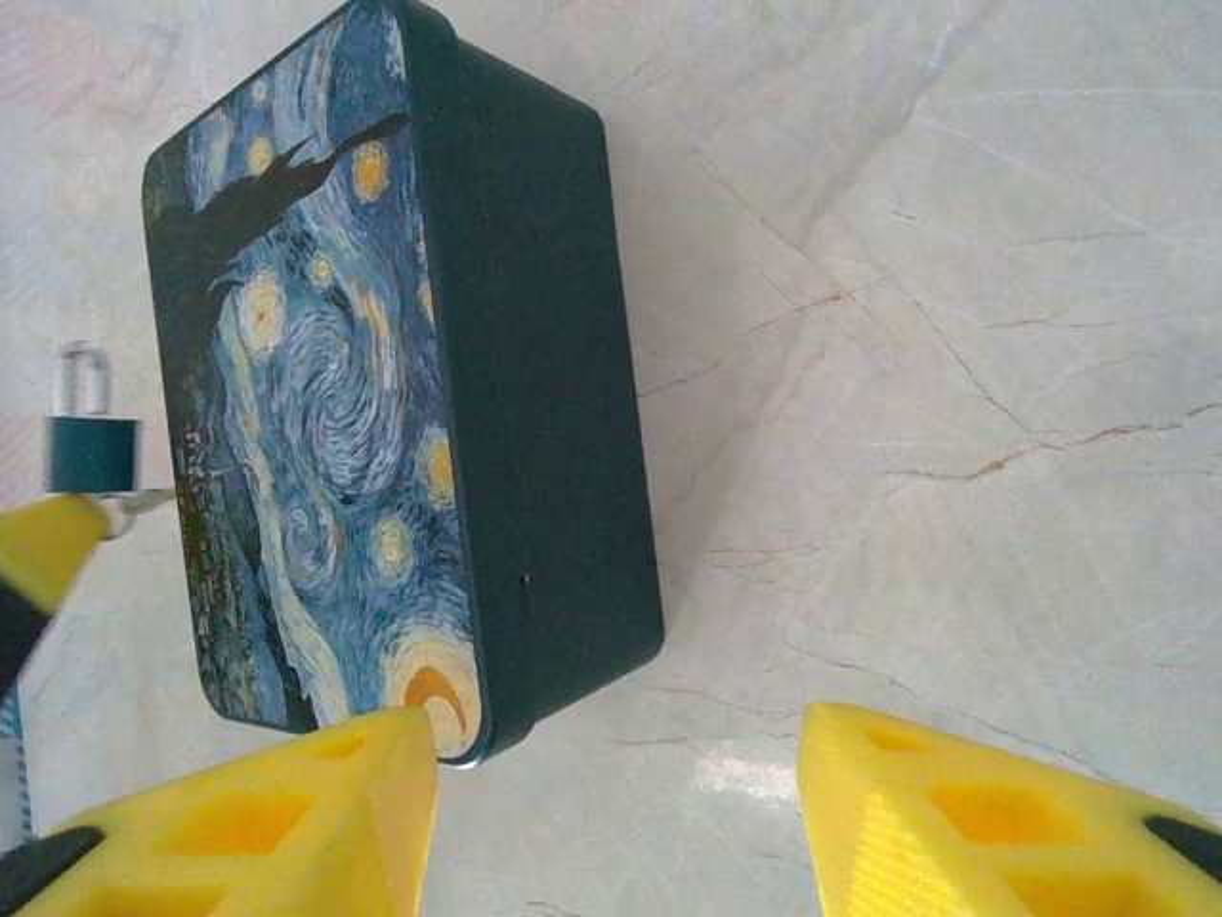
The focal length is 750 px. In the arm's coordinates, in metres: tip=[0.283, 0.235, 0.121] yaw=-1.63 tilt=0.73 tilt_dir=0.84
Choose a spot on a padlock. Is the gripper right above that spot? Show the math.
Padlock: at (90, 444)
Where the gripper would land: (873, 589)
Gap right in the picture ≈ -0.219 m
Gap up in the picture ≈ 0.037 m
Picture right, in the arm's axes = (cos(yaw), sin(yaw)) = (cos(-1.63), sin(-1.63)) = (-0.059, -0.998)
Picture up, in the arm's axes = (-sin(yaw), cos(yaw)) = (0.998, -0.059)
Move = gap right × picture right + gap up × picture up = -0.219 × (-0.059, -0.998) + 0.037 × (0.998, -0.059) = (0.050, 0.216) m
Target = tip + move = (0.283, 0.235) + (0.050, 0.216) = (0.333, 0.451) m
Length of the move = √(0.050² + 0.216²) = 0.222 m
Lined up (within 0.02 m)? 0.222 ≥ 0.02, so no
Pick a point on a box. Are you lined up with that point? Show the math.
Box: at (384, 262)
Where the gripper would land: (873, 589)
Gap right in the picture ≈ -0.084 m
Gap up in the picture ≈ 0.077 m
Picture right, in the arm's axes = (cos(yaw), sin(yaw)) = (cos(-1.63), sin(-1.63)) = (-0.059, -0.998)
Picture up, in the arm's axes = (-sin(yaw), cos(yaw)) = (0.998, -0.059)
Move = gap right × picture right + gap up × picture up = -0.084 × (-0.059, -0.998) + 0.077 × (0.998, -0.059) = (0.082, 0.079) m
Target = tip + move = (0.283, 0.235) + (0.082, 0.079) = (0.365, 0.314) m
Length of the move = √(0.082² + 0.079²) = 0.114 m
Lined up (within 0.02 m)? 0.114 ≥ 0.02, so no
